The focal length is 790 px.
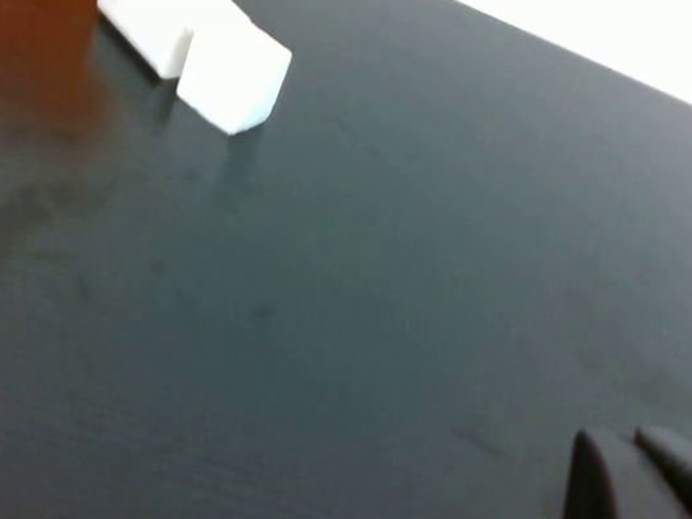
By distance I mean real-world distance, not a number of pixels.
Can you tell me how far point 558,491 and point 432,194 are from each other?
148 mm

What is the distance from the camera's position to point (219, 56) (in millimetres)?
318

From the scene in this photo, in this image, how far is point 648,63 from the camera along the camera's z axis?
576 millimetres

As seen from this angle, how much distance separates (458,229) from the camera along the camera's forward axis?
0.351m

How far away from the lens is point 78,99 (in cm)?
30.9

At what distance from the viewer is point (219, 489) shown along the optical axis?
215 millimetres

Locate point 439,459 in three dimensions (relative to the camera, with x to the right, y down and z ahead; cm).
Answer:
(3.0, 6.4, 25.4)

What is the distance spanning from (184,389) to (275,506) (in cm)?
4.4

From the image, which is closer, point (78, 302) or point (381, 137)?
point (78, 302)

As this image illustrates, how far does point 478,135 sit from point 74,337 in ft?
0.841

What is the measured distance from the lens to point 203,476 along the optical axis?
21.6 centimetres

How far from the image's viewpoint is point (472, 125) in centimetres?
42.6

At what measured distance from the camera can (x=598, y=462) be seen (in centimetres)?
10.4

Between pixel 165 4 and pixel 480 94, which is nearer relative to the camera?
pixel 165 4

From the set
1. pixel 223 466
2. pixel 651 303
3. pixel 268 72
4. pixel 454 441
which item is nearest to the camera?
pixel 223 466

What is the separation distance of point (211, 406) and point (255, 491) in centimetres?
2.9

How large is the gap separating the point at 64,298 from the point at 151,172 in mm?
74

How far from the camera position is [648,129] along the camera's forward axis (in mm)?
516

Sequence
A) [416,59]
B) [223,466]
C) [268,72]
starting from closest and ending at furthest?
[223,466], [268,72], [416,59]

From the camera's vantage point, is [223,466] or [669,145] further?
[669,145]

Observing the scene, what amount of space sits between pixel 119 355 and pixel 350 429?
0.075 meters

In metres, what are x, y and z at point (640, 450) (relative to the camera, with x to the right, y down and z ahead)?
(0.039, 0.025, 0.107)

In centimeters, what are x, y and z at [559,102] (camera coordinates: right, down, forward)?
(13.1, -9.6, 49.3)
